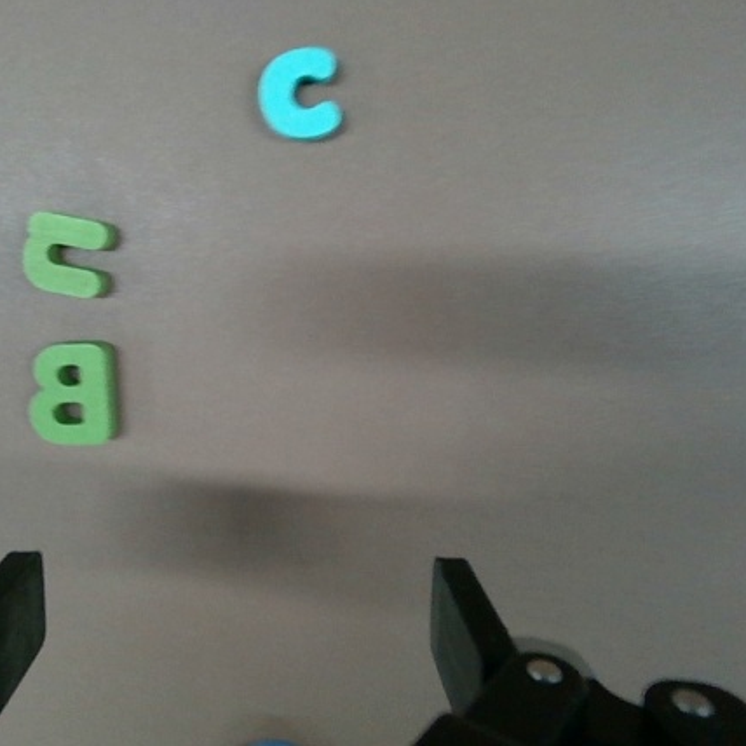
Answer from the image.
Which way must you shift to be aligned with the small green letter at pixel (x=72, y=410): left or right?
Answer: left
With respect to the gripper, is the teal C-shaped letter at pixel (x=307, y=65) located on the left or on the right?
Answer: right
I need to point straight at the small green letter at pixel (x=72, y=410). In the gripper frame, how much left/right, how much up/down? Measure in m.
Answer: 0.06 left, then 0.03 up
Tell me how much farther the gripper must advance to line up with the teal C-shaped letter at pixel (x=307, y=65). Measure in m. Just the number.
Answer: 0.04
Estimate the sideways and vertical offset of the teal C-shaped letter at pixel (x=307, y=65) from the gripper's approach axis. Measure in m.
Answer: 0.02 right, then 0.14 up
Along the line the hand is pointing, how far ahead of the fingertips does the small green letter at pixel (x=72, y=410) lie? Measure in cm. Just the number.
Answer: 5
